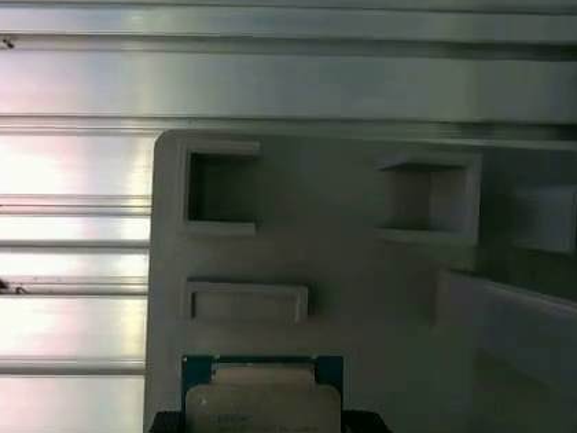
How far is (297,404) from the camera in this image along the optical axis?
14.9 cm

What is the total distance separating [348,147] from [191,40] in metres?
0.092

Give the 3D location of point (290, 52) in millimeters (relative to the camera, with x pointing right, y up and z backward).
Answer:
(1, 80, -269)

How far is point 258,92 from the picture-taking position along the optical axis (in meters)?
0.266

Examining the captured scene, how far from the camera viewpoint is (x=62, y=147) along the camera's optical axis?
0.254m

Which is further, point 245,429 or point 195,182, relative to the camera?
point 195,182

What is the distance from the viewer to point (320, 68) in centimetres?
27.0

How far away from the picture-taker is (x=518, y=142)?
0.285m

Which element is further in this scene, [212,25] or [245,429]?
[212,25]

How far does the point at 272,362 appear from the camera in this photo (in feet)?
0.523

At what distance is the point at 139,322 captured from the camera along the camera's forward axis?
0.259 m

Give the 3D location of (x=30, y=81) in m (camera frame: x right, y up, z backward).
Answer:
(-0.124, 0.065, -0.252)

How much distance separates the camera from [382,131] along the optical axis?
275mm

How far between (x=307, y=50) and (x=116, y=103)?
9.7 cm

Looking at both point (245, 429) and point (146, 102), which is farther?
point (146, 102)

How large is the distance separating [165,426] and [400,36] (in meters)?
0.216

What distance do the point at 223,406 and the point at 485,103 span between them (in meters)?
0.208

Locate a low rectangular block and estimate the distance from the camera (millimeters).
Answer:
(247, 303), 250 millimeters
